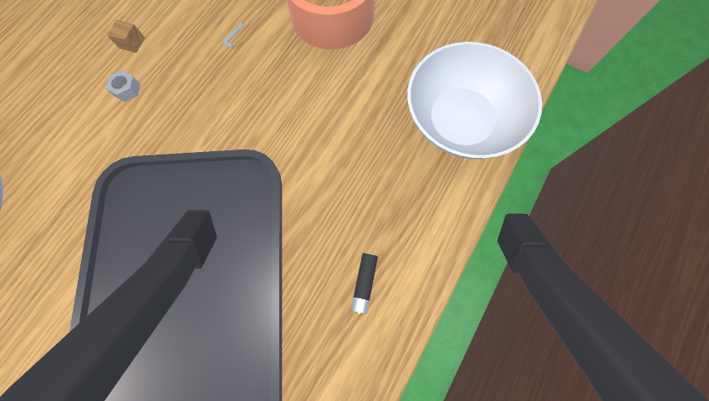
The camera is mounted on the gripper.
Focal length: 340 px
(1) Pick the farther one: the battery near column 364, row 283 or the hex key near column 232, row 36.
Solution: The hex key
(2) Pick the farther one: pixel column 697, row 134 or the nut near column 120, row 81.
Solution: Pixel column 697, row 134
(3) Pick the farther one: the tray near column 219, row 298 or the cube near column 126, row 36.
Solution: The cube
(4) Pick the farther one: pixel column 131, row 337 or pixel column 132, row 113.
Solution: Pixel column 132, row 113
